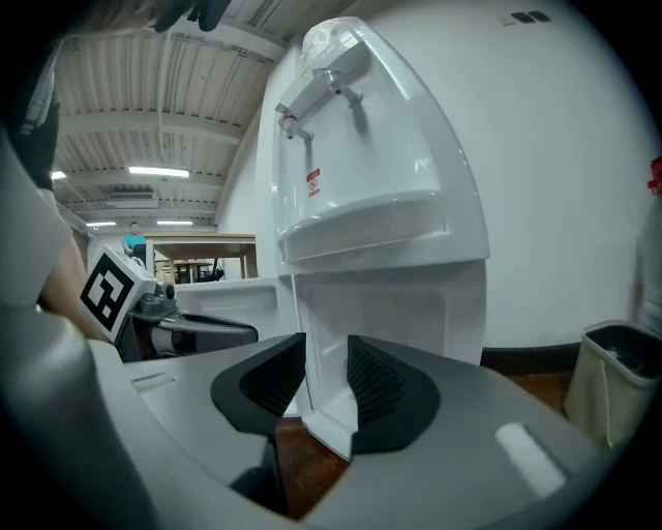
**Question:** How far does the camera sit from the surface at <236, 134>?
Options: 98.3 cm | 47.9 cm | 201.8 cm
**Answer:** 201.8 cm

**Question:** Tell me how much more distant the surface at <230, 200> is than the surface at <353, 185>.
Options: 126.4 cm | 86.6 cm | 184.5 cm | 269.2 cm
**Answer:** 269.2 cm

**Question:** How far does the camera sit from the surface at <454, 256>?
Options: 4.5 cm | 9.6 cm | 1.0 cm | 2.1 cm
**Answer:** 9.6 cm

**Question:** which one closer to camera, the surface at <384, 255> or the surface at <206, 178>?
Options: the surface at <384, 255> | the surface at <206, 178>
**Answer:** the surface at <384, 255>

